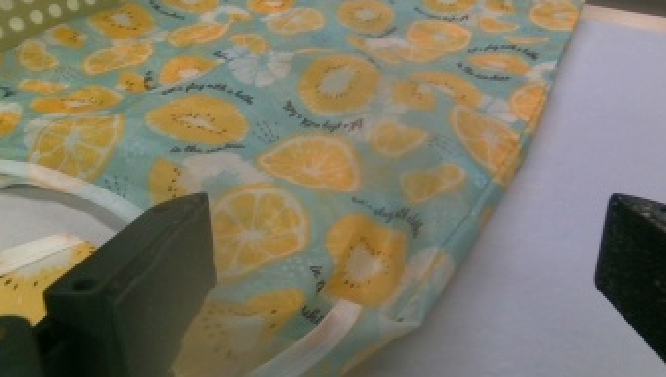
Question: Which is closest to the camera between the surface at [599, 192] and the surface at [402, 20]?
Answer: The surface at [599, 192]

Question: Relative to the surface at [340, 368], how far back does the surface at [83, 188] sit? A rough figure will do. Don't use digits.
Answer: Seven centimetres

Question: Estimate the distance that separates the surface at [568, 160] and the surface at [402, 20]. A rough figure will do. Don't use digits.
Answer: Nineteen centimetres

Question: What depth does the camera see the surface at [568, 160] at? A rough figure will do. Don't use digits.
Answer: Twenty-two centimetres

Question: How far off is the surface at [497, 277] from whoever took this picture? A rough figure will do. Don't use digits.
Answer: Eighteen centimetres

